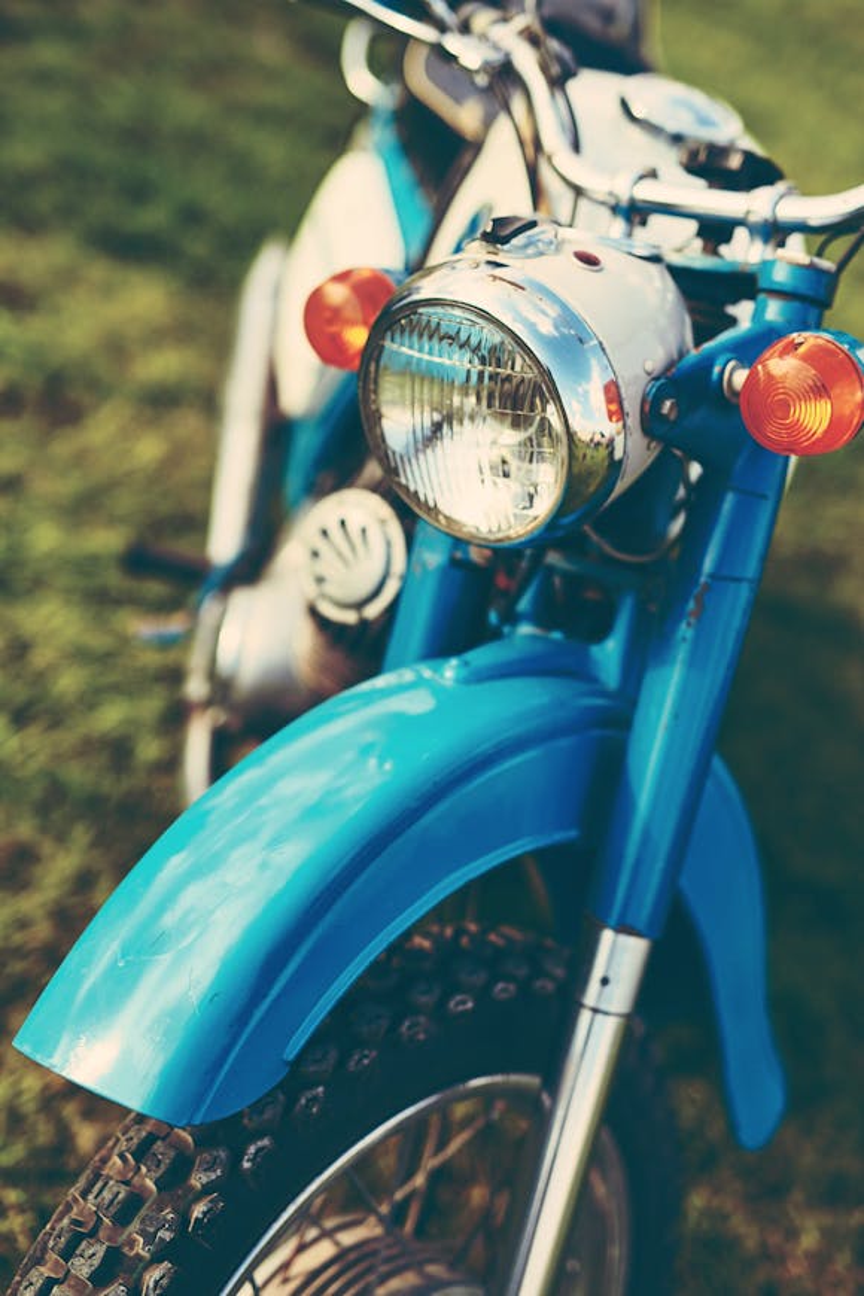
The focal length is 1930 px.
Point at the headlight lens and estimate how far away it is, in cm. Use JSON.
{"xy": [465, 423], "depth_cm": 121.0}
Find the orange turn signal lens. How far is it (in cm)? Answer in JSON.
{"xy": [346, 315], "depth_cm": 132.0}
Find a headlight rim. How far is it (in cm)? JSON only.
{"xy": [525, 350], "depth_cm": 114.3}
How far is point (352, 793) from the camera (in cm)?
121.2
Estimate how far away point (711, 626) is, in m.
1.27
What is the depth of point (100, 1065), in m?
1.13
